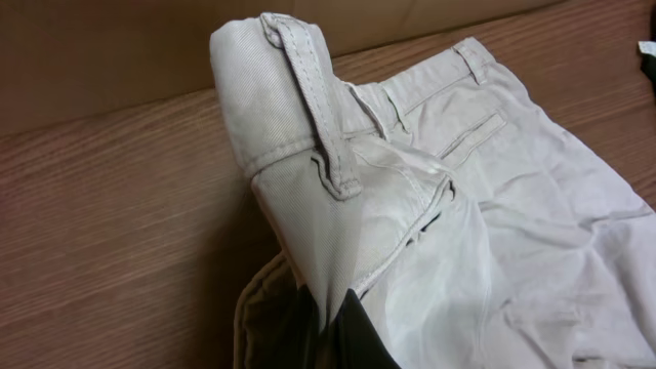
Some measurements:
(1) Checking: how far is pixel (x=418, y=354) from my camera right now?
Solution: 258 mm
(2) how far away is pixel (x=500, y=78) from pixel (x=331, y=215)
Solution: 324 mm
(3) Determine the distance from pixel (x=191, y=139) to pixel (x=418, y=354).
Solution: 284 mm
